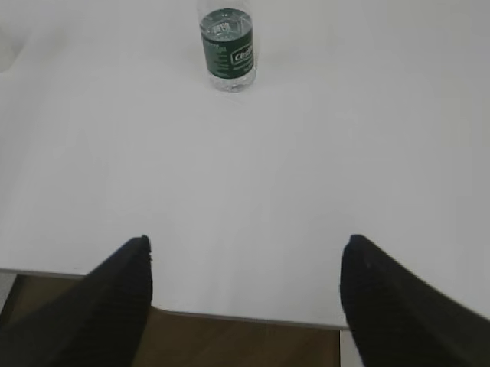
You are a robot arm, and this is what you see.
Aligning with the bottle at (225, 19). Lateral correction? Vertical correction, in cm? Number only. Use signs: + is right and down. (-1.2, -5.2)
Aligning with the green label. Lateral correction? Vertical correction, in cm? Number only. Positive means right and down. (-1.0, -0.9)
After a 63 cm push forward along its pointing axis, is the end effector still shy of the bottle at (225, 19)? No.
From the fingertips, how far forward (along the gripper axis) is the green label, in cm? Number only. 36.8
